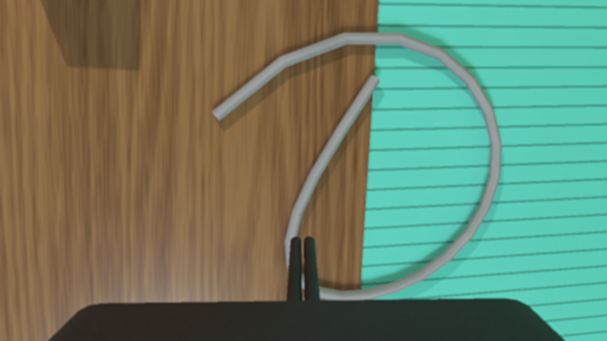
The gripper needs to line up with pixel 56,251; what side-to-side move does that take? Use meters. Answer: 0.135m to the left
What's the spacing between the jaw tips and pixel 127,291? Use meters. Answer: 0.153m
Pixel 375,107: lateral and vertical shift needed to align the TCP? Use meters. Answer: 0.043m to the right, 0.049m up
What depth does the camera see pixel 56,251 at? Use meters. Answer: 0.264m
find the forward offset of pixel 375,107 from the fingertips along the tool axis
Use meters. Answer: 0.128m
